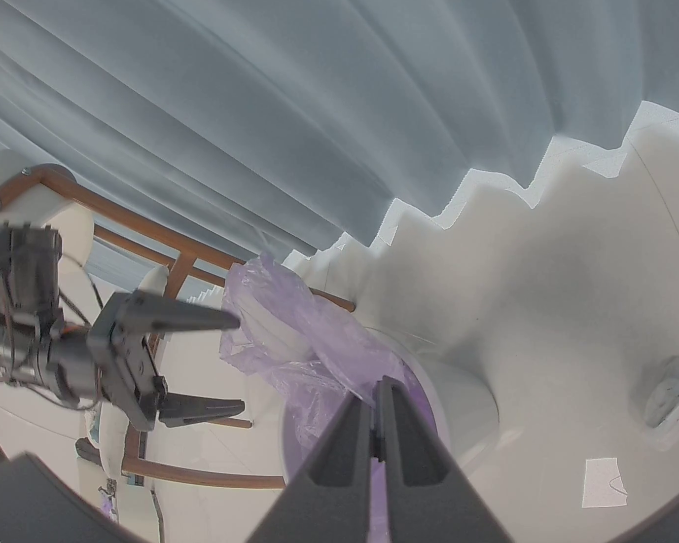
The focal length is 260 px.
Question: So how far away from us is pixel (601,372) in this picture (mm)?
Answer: 212 mm

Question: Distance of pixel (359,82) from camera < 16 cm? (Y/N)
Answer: N

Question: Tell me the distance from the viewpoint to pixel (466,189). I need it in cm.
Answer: 48 cm

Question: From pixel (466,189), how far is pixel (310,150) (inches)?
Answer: 13 in

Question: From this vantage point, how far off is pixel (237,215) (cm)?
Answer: 66 cm

